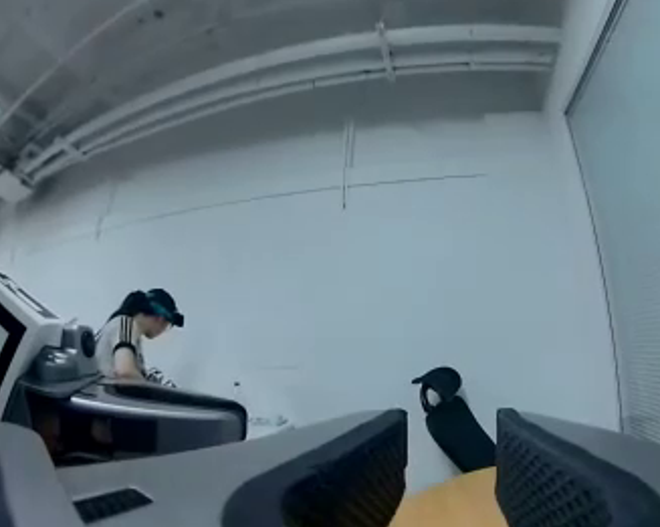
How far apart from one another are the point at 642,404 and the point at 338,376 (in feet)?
5.24

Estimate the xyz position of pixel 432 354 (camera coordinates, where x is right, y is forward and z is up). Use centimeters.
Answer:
(54.9, 160.1, -51.7)

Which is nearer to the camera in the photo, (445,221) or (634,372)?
(634,372)

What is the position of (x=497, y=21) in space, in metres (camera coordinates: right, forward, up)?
(1.123, 1.719, 1.912)

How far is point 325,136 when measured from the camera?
2.23 metres

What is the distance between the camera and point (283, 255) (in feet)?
7.00

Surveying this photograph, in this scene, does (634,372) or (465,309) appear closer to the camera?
(634,372)

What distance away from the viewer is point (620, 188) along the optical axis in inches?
33.87

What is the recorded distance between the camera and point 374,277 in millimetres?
1835

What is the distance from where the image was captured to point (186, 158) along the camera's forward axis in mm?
2819

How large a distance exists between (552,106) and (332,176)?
1.56 meters

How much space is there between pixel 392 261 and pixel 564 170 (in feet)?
3.92

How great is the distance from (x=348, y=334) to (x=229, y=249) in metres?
1.11

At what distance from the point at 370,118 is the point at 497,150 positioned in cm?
95.6

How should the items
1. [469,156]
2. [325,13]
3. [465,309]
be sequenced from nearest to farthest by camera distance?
1. [465,309]
2. [469,156]
3. [325,13]

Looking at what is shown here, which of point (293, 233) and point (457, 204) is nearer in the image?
point (457, 204)

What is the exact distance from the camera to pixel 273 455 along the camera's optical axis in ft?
0.24

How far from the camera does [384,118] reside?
6.811 feet

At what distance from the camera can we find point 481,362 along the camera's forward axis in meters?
1.48

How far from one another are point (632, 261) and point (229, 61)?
333.0 cm

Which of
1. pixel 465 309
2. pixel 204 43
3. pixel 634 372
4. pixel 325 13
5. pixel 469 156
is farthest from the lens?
pixel 204 43

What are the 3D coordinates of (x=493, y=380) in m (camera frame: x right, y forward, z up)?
(0.846, 1.432, -0.661)

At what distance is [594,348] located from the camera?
1.14 m
